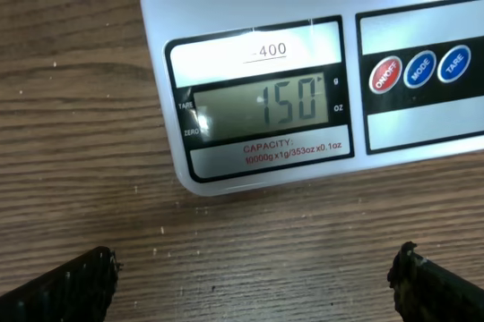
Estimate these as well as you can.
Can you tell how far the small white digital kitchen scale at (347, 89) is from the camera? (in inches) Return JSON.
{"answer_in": 4.6}
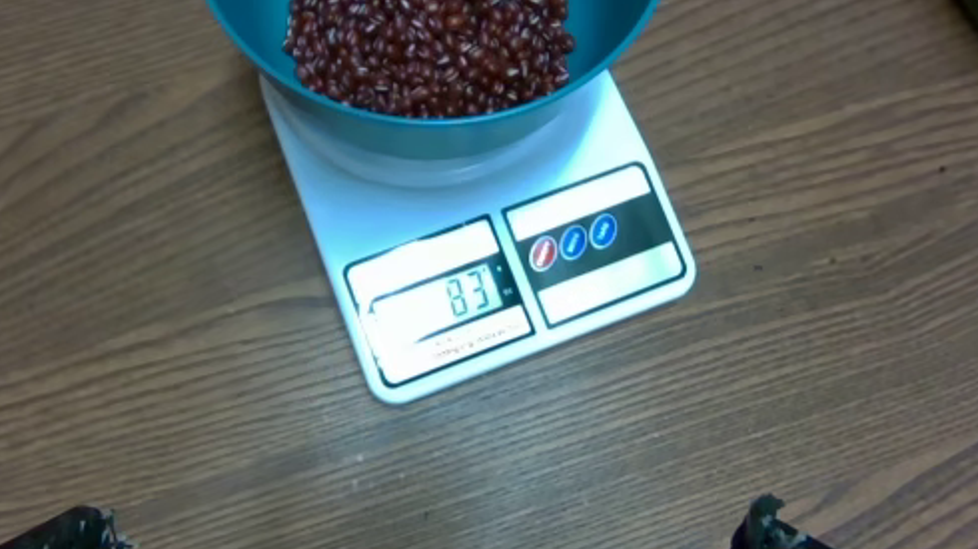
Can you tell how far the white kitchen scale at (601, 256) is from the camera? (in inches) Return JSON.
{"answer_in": 11.1}
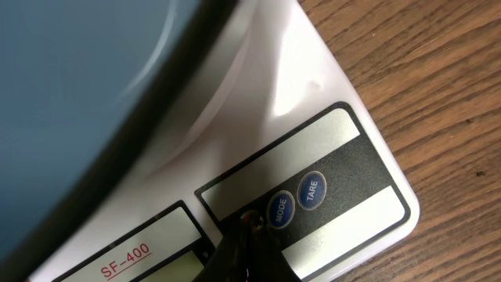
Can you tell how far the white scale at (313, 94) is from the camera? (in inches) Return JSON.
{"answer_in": 3.8}
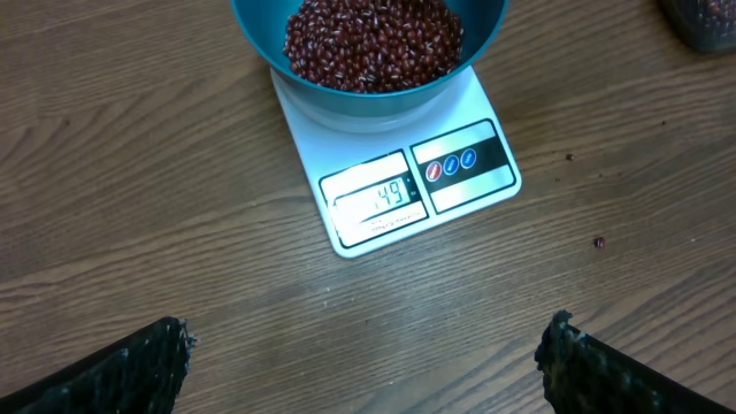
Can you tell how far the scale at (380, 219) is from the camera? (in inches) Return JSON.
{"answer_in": 10.8}
